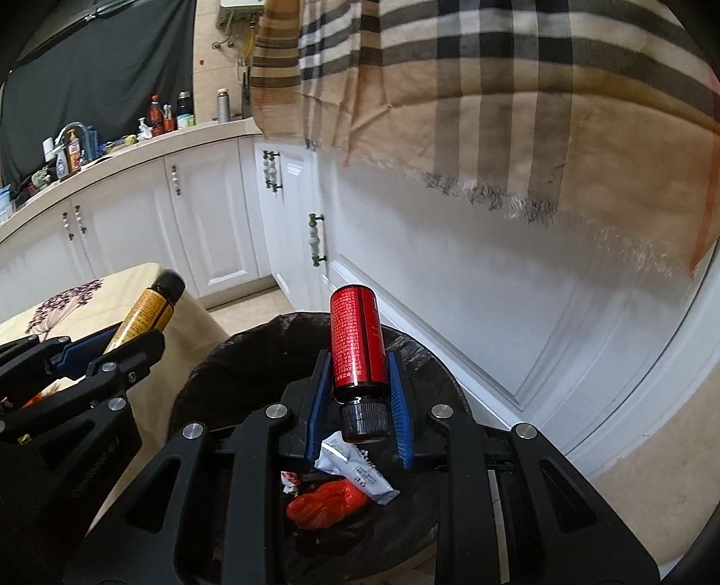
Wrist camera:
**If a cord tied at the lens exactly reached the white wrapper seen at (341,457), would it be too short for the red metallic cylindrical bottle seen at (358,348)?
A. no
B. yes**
A

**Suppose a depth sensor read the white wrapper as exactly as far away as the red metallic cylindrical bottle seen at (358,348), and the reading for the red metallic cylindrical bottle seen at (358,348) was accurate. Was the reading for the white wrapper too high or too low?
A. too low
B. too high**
A

